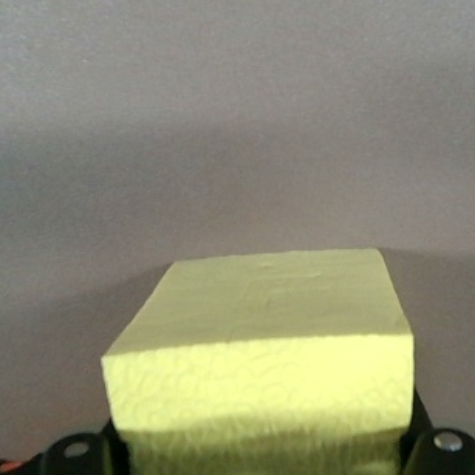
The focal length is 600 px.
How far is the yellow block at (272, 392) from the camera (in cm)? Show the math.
Physical size ≈ 5.9 cm
Edge pixels: (107, 392), (412, 392)
Size in pixels = 412 − 107 = 305 px
Depth = focal length × physical size ÷ size in pixels = 600 × 5.9 ÷ 305 = 11.6 cm
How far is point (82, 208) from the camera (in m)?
0.172
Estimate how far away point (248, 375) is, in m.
0.113
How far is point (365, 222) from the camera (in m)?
0.172
